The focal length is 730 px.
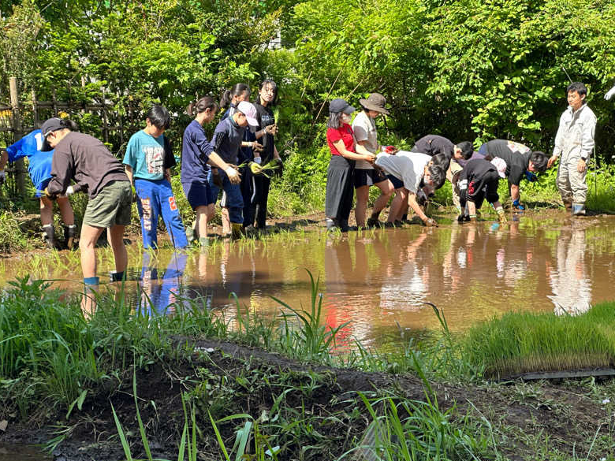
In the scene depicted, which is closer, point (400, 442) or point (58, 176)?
point (400, 442)

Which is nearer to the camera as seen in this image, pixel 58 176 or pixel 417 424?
pixel 417 424

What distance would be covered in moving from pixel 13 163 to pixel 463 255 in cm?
662

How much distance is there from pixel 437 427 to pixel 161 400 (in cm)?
141

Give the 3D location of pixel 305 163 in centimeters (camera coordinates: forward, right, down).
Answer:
(1451, -4, -133)

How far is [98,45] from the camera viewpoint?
12.2 m

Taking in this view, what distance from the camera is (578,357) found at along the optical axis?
13.7ft

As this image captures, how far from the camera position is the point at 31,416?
3708 mm

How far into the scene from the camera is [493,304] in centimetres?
627

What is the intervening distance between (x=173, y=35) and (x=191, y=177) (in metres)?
4.83

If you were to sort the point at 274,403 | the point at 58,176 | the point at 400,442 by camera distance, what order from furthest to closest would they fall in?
the point at 58,176
the point at 274,403
the point at 400,442

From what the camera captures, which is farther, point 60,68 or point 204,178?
point 60,68

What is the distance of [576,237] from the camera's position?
10203 millimetres

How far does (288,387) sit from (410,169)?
8.06 meters

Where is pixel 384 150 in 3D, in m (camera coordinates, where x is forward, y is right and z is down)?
(11.78, 1.23, -1.28)

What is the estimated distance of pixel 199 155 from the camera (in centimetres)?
937

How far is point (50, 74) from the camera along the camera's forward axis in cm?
1139

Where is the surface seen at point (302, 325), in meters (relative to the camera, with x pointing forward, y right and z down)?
(5.50, -0.04, 0.71)

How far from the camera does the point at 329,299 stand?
259 inches

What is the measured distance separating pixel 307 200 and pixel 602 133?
7154 mm

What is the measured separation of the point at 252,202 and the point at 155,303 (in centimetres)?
461

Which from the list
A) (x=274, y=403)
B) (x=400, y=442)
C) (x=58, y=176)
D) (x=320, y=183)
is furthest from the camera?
(x=320, y=183)

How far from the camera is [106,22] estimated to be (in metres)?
12.2
